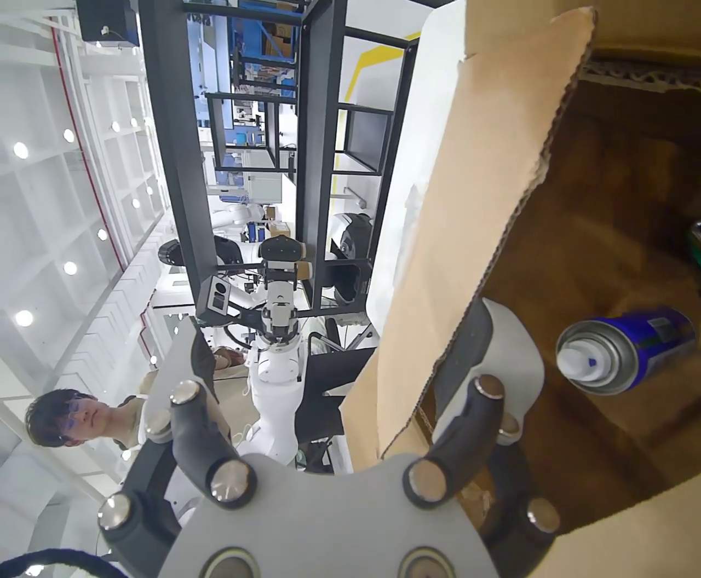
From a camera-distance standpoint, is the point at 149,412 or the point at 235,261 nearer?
the point at 149,412

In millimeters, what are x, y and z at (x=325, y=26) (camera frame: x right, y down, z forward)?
(-41, -509, 466)

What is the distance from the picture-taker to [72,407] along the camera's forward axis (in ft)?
2.392

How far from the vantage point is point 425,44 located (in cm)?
38.9

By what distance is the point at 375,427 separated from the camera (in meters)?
0.262

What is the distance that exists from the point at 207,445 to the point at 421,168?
47.6 centimetres

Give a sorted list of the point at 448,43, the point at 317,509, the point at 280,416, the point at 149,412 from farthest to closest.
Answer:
1. the point at 280,416
2. the point at 448,43
3. the point at 149,412
4. the point at 317,509

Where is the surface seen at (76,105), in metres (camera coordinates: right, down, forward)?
(-3.649, -2.539, 3.145)

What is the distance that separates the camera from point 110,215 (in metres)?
4.021

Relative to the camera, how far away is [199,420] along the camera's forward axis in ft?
0.225

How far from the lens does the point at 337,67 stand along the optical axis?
0.475 m

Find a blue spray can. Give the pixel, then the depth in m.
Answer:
[624, 350], 0.127 m

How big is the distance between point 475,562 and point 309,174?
78.3 centimetres

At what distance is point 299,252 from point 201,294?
144 millimetres

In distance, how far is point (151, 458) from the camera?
7.0 centimetres

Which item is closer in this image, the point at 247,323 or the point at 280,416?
the point at 247,323

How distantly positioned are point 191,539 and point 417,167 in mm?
507

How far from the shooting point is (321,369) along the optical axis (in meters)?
1.011
